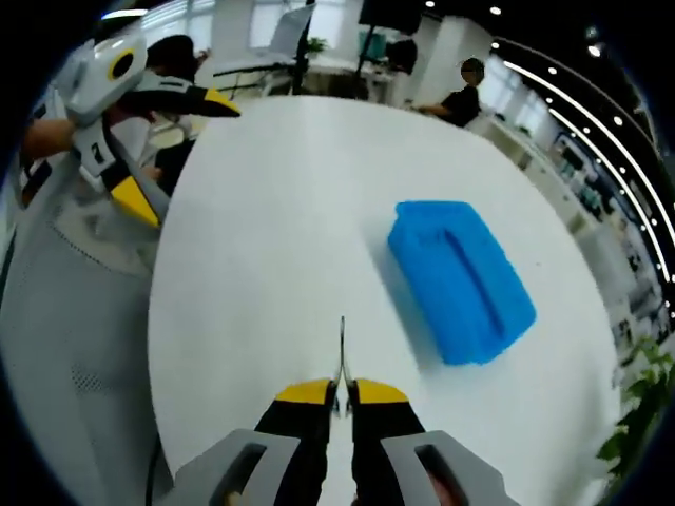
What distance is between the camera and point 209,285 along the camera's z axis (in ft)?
0.602

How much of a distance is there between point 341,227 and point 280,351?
0.495ft

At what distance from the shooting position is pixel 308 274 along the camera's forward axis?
0.692ft

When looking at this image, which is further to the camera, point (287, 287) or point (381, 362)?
point (287, 287)

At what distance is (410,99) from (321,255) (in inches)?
170.10

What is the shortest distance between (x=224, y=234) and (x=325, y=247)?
0.112m

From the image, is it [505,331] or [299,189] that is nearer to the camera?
[505,331]

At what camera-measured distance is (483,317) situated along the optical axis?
22.2cm

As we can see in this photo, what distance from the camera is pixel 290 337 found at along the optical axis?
0.176 meters

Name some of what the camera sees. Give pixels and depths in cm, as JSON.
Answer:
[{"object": "blue container", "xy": [461, 276], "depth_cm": 24.6}]

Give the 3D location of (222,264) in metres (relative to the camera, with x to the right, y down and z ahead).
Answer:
(-0.115, -0.005, 0.198)

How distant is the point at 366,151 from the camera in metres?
0.372

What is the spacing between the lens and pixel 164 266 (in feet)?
0.592

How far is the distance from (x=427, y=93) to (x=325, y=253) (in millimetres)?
4221

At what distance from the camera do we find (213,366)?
0.148 meters

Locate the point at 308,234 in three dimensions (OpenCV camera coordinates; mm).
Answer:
(-34, -38, 237)

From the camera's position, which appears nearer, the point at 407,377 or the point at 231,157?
the point at 407,377

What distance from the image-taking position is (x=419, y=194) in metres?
0.325
